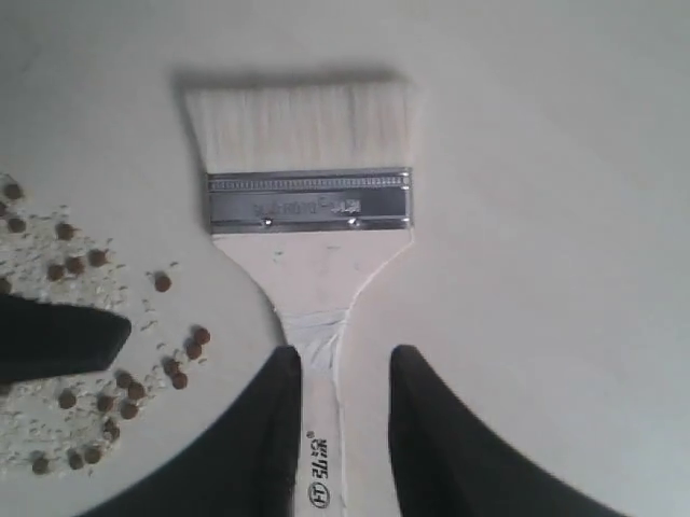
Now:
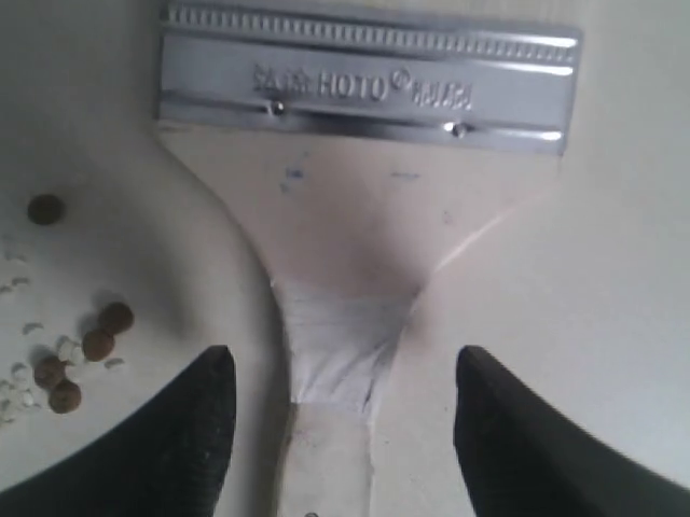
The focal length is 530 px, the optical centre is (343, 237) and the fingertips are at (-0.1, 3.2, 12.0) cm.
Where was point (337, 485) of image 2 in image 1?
[319, 413]
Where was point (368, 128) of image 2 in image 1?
[311, 227]
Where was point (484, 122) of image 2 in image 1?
[368, 217]
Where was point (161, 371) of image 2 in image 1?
[226, 363]
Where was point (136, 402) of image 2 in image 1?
[218, 380]
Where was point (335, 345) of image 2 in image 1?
[310, 338]
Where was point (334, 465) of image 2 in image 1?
[316, 402]
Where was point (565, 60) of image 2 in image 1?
[404, 182]
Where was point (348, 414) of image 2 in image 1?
[322, 374]
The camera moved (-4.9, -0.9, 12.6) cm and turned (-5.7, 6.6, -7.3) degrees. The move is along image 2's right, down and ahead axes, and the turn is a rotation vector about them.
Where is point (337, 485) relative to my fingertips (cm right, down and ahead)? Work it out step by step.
Same point in image 1: (319, 413)
Lens distortion: small
Without the rotation = (319, 413) rotated by (5.7, -6.6, 7.3) degrees = (240, 350)
Disparity in y = 350 − 485 = -135 px
Pixels from centre = 350 − 237 = 113 px
Depth = (focal length × move down − pixels from centre × move ahead) ÷ disparity = (530 × (-0.9) − 113 × 12.6) ÷ (-135) = (-477 − 1423.8) ÷ (-135) = -1900.8 ÷ (-135) = 14.1 cm
Right of the camera = (x − centre x) × depth ÷ focal length = (337 − 343) × 14.1 ÷ 530 = -0.2 cm
Down from the camera = (y − centre y) × depth ÷ focal length = (485 − 237) × 14.1 ÷ 530 = 6.6 cm
From the fingertips = (right, down, depth) − fingertips = (-0.2, 6.6, 14.1) − (-0.1, 3.2, 12.0) = (-0.1, 3.4, 2.1) cm
Would the fingertips close on that exact spot? no
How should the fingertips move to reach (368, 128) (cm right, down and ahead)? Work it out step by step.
Same point in image 1: (311, 227)
Lens distortion: small
Without the rotation = (311, 227) rotated by (5.7, -6.6, 7.3) degrees = (254, 166)
Disparity in x = 254 − 368 = -114 px
Pixels from centre = 254 − 343 = -89 px
Depth = (focal length × move right − pixels from centre × move ahead) ÷ disparity = (530 × (-4.9) − (-89) × 12.6) ÷ (-114) = (-2597 − (-1121.4)) ÷ (-114) = -1475.6 ÷ (-114) = 12.9 cm
Right of the camera = (x − centre x) × depth ÷ focal length = (368 − 343) × 12.9 ÷ 530 = 0.6 cm
Down from the camera = (y − centre y) × depth ÷ focal length = (128 − 237) × 12.9 ÷ 530 = -2.7 cm
From the fingertips = (right, down, depth) − fingertips = (0.6, -2.7, 12.9) − (-0.1, 3.2, 12.0) = (0.7, -5.9, 0.9) cm
Would the fingertips close on that exact spot? no
